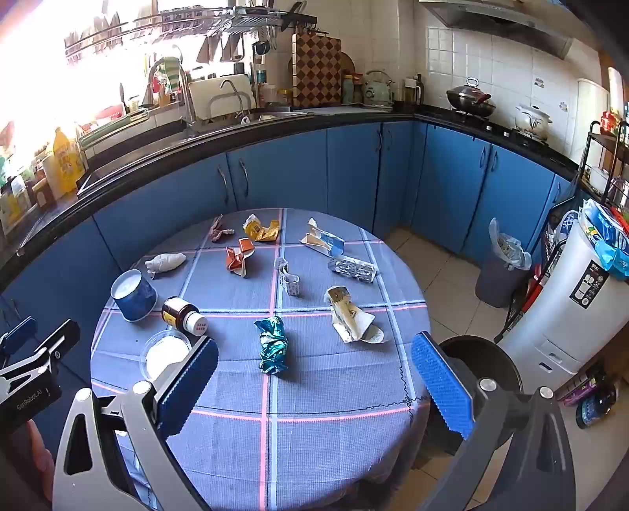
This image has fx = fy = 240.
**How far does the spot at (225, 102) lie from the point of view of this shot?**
81.9 cm.

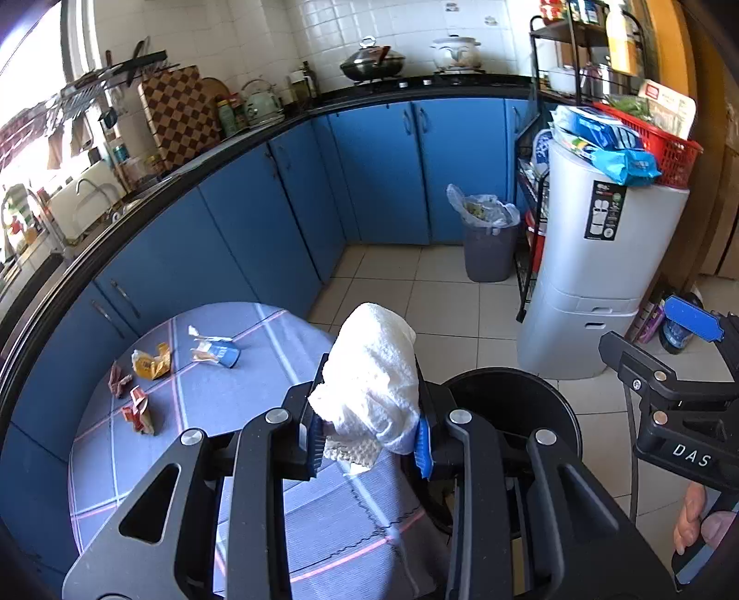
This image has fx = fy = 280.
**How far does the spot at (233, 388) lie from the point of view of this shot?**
31.0 cm.

